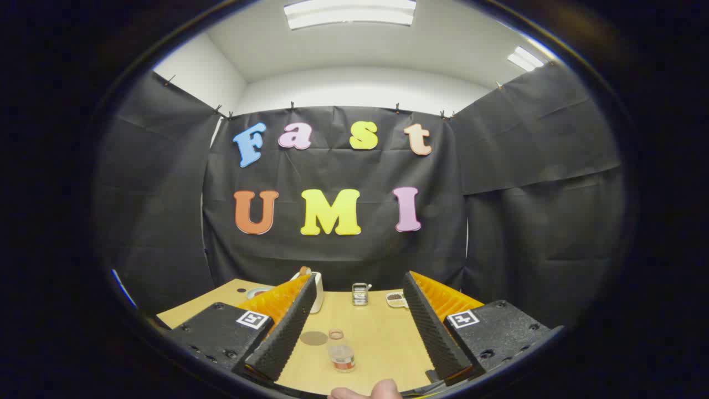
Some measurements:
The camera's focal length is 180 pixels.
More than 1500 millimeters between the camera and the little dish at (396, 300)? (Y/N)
N

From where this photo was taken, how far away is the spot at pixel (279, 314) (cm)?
8.2 centimeters

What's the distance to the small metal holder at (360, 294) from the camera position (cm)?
71.8 centimeters

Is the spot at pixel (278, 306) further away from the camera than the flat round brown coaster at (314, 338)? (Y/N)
N

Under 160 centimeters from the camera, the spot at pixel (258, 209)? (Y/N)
Y

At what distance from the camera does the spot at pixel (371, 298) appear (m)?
0.761 meters

